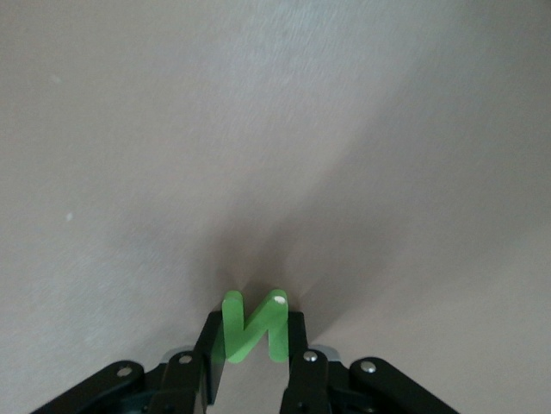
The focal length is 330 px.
Comparing point 218,246 and point 341,386, the smaller distance from the camera belongs to point 341,386.
The estimated depth of point 275,53 from the camera is 14.1 cm.
The 3D distance between point 275,53 and point 120,59 comes to 6.5 cm.
The distance of point 218,246 from point 412,286 is about 9.4 cm.
The estimated depth of point 412,286 from the camera is 15.8 cm.
In this image, the depth of point 120,59 is roughly 13.9 cm.
From where the picture was taken, point 58,130 is about 14.3 cm away.
Point 405,147 has a depth from the camera of 14.8 cm.
